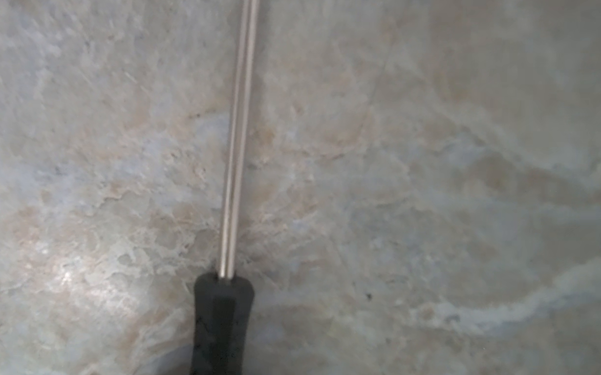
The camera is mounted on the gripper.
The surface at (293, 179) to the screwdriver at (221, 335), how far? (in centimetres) Close to 4.2 cm.
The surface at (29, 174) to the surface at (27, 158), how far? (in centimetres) Close to 0.4 cm.
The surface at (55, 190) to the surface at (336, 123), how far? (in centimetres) Close to 7.7 cm.
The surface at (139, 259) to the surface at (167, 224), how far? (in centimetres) Close to 1.2 cm.
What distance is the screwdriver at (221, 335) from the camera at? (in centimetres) Depth: 7.6 cm.
